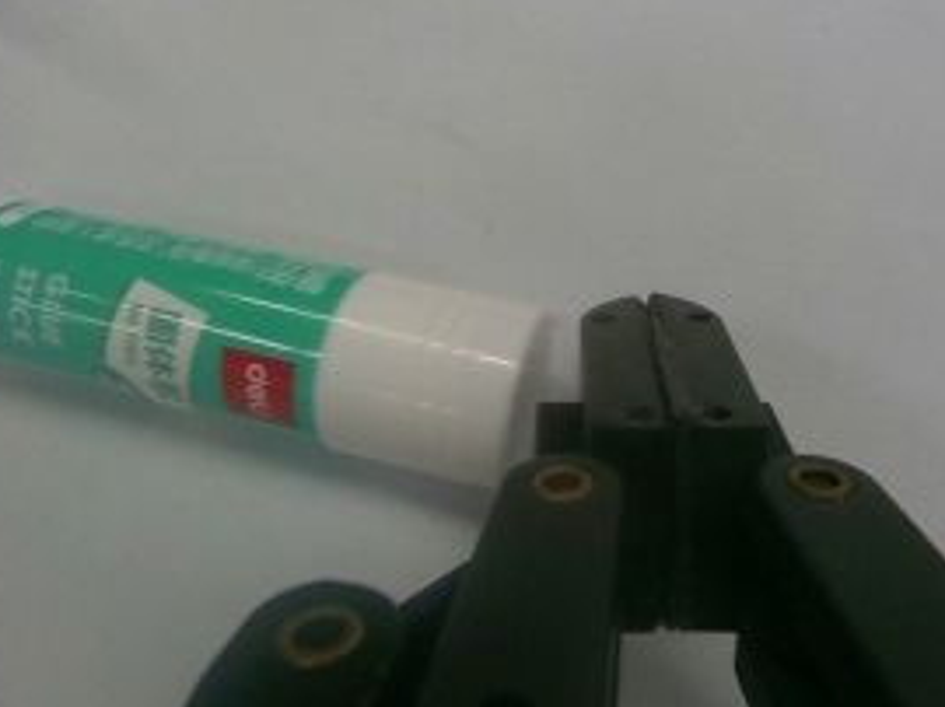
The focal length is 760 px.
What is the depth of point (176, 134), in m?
0.148
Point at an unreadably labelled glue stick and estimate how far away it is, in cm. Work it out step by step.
Pixel: (390, 362)
Edge pixels: (180, 405), (220, 242)
Apparent size = sqrt((220 - 180)^2 + (405 - 242)^2) = 168 px
True size ≈ 2.3 cm
Distance from the camera = focal length * true size / apparent size = 760 * 2.3 / 168 = 10.4 cm
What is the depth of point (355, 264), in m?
0.133
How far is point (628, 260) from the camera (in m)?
0.133
